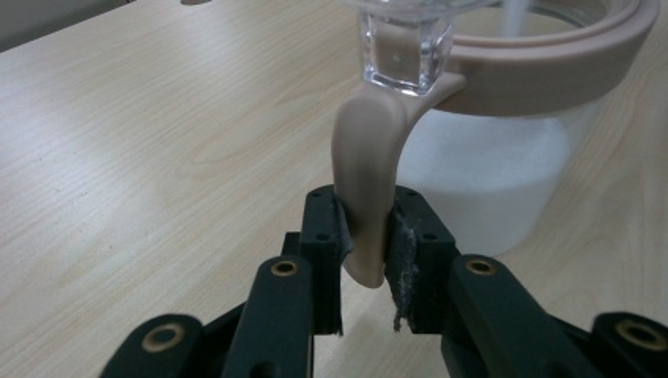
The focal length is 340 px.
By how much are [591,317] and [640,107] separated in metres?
0.147

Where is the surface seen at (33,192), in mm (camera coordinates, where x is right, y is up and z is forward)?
(-180, -2, 204)

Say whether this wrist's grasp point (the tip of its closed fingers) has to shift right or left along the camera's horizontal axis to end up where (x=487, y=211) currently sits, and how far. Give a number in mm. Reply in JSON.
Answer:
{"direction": "right", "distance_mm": 42}

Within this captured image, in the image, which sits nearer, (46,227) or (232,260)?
(232,260)

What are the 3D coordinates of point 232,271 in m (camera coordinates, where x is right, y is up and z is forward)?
(-0.046, -0.037, 0.154)

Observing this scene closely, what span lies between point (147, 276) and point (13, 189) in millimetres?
129

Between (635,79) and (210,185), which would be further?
(635,79)

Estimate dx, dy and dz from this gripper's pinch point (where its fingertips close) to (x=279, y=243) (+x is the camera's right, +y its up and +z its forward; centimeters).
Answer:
(-3.5, -1.8, 4.7)

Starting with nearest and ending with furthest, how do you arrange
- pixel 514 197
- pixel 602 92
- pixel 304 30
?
pixel 602 92 < pixel 514 197 < pixel 304 30

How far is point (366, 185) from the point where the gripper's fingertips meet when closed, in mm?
43

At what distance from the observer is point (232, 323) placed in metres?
0.067

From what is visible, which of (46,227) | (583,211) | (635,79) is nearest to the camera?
(583,211)

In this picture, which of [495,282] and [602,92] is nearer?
[495,282]

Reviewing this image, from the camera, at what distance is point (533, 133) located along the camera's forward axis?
0.090 meters

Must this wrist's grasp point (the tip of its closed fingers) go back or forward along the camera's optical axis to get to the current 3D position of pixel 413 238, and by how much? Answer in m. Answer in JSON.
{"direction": "back", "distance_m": 0.039}

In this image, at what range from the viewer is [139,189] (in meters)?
0.196

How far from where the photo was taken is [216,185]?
192 millimetres

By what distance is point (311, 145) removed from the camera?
0.206 metres

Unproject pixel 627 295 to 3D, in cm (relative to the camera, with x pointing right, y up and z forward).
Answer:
(11.1, -4.0, 12.8)

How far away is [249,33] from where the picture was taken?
1.072 ft

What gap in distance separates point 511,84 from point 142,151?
0.711 feet

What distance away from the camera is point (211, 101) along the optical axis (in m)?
0.252

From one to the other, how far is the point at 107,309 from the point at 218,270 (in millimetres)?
49

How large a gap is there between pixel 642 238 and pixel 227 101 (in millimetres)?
248

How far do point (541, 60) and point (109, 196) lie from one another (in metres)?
0.215

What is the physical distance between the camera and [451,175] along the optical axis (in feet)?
0.312

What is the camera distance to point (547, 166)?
4.40 inches
